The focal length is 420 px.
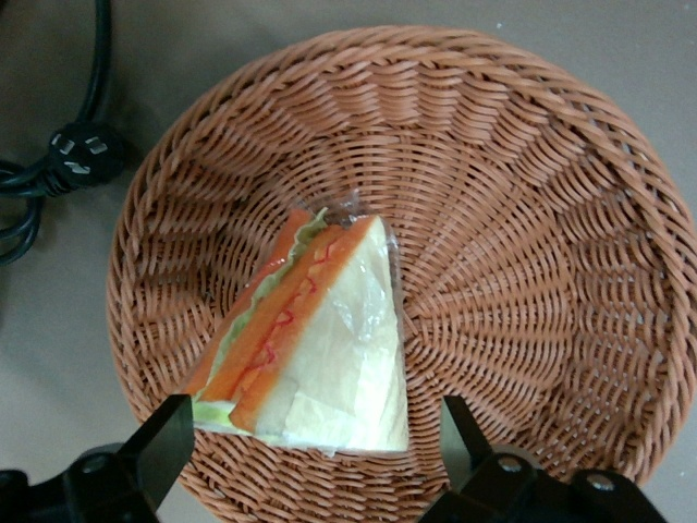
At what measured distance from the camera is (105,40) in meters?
0.240

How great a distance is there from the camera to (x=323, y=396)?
163 mm

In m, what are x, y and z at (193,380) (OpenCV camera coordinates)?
(-0.063, 0.046, 0.169)

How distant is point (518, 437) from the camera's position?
0.842 feet

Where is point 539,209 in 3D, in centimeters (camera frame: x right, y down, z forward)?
(10.1, -3.1, 22.6)

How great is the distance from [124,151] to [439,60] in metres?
0.187

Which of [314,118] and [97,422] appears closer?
[314,118]

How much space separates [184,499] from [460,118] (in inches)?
12.92

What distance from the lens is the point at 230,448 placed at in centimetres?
26.4

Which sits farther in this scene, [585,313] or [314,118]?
[585,313]

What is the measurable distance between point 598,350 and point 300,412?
0.566ft

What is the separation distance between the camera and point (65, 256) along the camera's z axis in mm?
282

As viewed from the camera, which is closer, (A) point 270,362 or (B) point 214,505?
(A) point 270,362

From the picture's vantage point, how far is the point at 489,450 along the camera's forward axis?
11.5 cm

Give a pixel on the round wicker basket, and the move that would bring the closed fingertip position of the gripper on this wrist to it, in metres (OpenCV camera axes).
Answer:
(523,174), offset (0.102, -0.101, 0.057)

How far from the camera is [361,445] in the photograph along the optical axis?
0.599ft

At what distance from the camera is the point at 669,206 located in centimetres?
17.9

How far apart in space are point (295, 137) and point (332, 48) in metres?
0.056
